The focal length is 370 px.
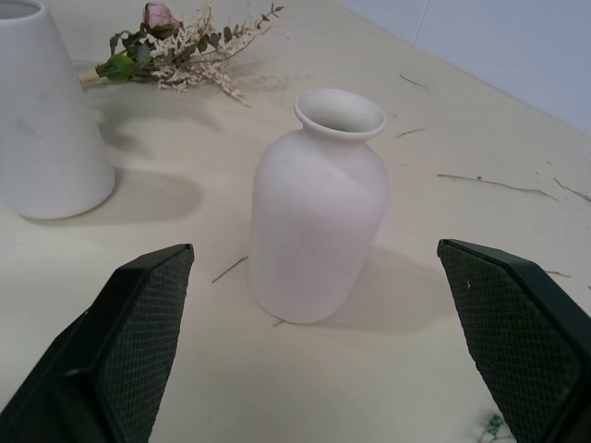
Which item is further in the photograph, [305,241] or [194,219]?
[194,219]

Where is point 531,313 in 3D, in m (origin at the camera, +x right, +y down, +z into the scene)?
(0.044, 0.017, 0.066)

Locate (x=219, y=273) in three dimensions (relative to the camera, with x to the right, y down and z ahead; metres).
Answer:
(-0.051, 0.038, 0.258)

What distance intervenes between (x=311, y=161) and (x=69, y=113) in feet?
0.549

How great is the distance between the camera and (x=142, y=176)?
32.1 centimetres

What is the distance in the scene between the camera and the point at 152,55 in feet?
1.296

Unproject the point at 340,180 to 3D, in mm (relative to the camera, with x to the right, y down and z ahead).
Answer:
(24, -19, 177)

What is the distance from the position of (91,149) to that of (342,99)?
184 mm

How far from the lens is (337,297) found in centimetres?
22.6

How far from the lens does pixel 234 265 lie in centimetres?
26.5

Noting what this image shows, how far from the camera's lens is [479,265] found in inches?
3.26

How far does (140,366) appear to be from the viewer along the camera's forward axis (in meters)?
0.067

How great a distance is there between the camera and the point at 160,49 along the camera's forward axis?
1.287 ft

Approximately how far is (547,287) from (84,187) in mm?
280

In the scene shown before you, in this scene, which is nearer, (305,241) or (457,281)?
(457,281)

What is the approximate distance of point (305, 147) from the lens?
0.176 metres

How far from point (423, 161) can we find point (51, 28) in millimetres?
342

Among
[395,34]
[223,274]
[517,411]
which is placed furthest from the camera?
[395,34]

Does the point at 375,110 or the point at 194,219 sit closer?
the point at 375,110

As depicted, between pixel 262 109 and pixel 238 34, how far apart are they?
0.094 m

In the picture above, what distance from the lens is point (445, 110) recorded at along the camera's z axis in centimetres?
50.4

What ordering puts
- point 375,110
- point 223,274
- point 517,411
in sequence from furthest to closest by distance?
point 223,274
point 375,110
point 517,411

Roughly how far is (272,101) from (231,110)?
54 mm
